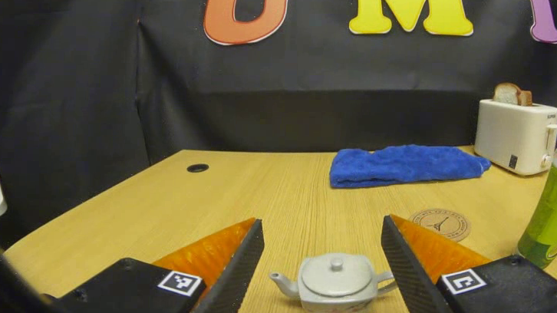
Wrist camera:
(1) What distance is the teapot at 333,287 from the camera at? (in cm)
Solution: Maybe 13.5 centimetres.
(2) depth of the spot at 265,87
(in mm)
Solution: Looks like 612 millimetres.
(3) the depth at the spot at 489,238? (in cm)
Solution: About 20.4 centimetres.
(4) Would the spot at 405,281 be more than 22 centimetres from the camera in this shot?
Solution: No.
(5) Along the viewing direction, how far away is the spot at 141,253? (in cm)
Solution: 25.3 centimetres, roughly.
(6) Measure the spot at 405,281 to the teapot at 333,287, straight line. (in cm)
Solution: It's about 5.5 centimetres.
